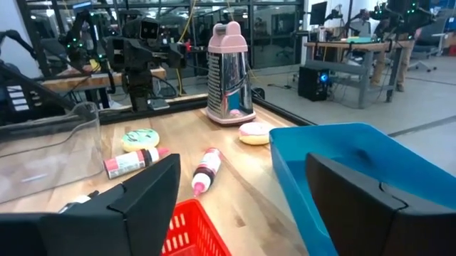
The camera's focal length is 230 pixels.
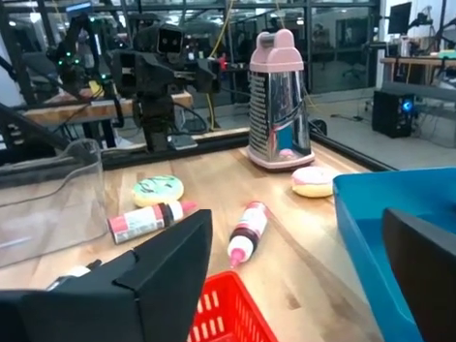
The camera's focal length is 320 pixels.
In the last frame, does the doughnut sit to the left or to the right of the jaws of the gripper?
left
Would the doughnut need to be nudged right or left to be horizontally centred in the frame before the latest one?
right
